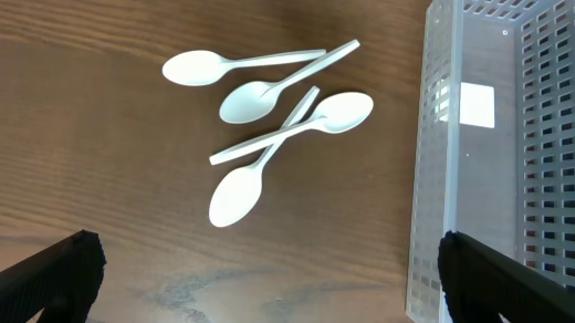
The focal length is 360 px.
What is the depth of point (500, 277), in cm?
7.0
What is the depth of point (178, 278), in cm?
32.5
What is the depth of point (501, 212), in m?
0.35
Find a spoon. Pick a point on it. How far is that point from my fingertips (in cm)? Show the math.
Where the fingertips would meet: pixel (262, 251), depth ~ 9.5 cm
Spoon: pixel (342, 112), depth ~ 35.8 cm
Ahead = object depth - fingertip depth = 35.8 - 9.5 = 26.3 cm
Right of the fingertips ~ 7.7 cm
Down from the fingertips ~ -4.6 cm
Total distance = sqrt(ahead**2 + right**2 + down**2) = sqrt(26.3**2 + 7.7**2 + (-4.6)**2) = 27.8 cm
